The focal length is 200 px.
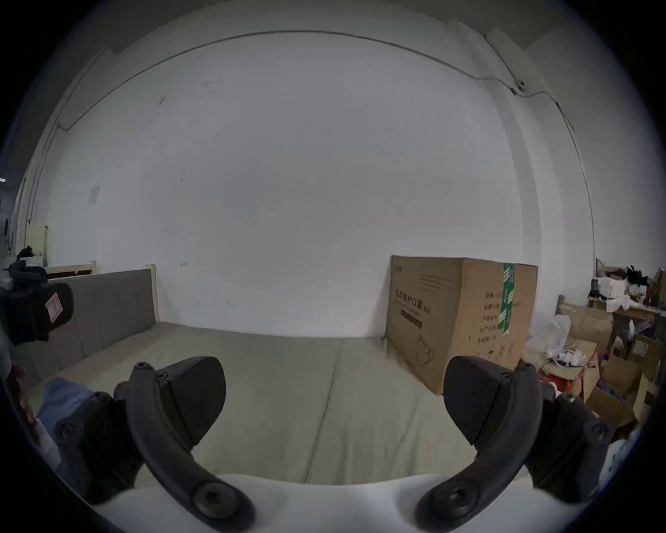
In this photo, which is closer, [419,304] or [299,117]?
[419,304]

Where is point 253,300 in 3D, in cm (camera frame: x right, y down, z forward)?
(-45.0, 19.2, 104.9)

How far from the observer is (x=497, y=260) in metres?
1.215

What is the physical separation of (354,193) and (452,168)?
2.534 ft

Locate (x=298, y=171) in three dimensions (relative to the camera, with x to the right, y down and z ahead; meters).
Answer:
(-0.198, -0.546, 1.035)

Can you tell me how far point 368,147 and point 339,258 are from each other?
71.2 centimetres

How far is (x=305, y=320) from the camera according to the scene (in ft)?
3.567

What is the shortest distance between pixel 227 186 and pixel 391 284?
113.0cm

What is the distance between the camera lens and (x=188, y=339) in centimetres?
81.4

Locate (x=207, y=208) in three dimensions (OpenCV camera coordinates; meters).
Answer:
(-0.749, -0.348, 0.987)

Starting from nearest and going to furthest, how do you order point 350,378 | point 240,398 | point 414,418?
point 414,418, point 240,398, point 350,378

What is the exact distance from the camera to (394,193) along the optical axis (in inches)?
43.24

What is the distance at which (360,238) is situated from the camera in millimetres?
1098

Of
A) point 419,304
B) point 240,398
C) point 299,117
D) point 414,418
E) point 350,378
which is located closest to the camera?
point 414,418

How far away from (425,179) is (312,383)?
1.289m

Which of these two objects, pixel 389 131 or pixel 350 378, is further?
pixel 389 131

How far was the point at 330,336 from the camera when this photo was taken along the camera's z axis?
110.8 centimetres

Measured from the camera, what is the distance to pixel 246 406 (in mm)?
462

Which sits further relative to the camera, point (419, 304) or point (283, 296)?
point (283, 296)

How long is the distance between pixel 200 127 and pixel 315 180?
956 mm

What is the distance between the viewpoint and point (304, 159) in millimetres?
1033

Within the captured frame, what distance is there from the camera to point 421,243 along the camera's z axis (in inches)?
44.76

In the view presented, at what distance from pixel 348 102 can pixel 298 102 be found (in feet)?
1.098
